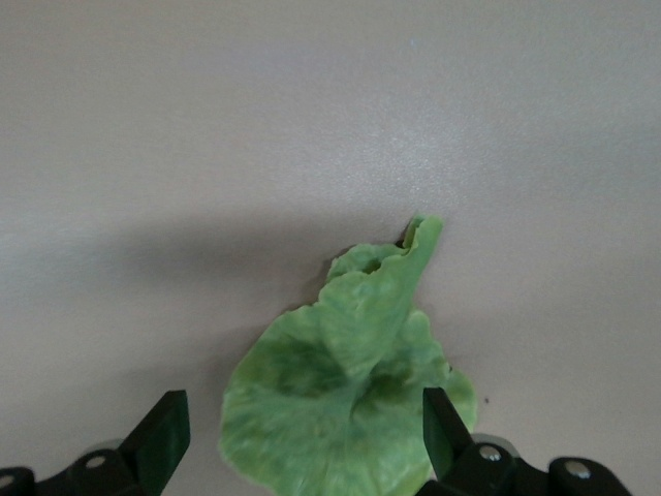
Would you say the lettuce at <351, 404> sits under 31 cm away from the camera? yep
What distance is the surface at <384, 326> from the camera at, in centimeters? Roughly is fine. 18 cm
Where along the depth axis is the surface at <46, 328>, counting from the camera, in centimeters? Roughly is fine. 19 cm
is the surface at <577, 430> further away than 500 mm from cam nope
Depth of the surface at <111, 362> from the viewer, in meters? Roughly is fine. 0.20 m
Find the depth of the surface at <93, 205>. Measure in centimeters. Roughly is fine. 19 cm
